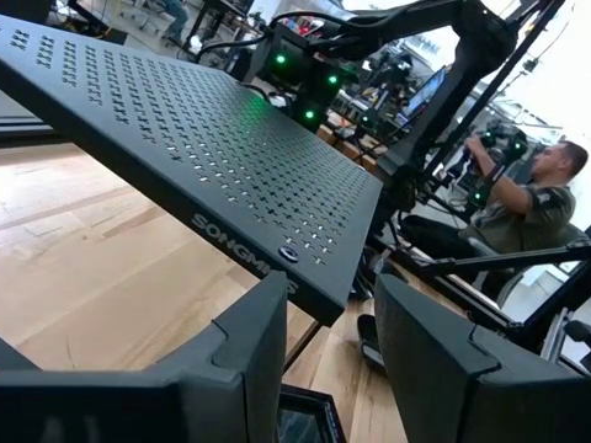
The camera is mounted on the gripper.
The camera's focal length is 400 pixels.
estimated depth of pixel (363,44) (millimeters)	544
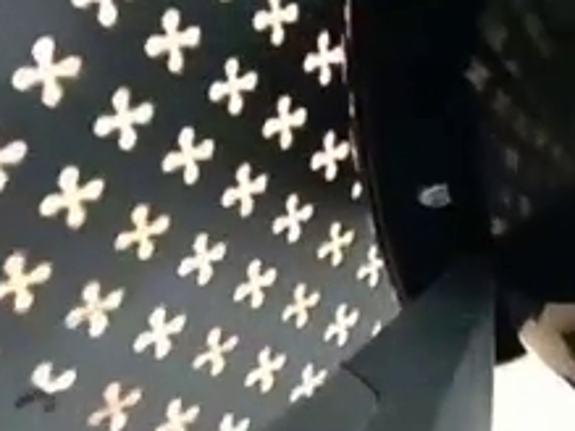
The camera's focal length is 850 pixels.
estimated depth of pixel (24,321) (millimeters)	115
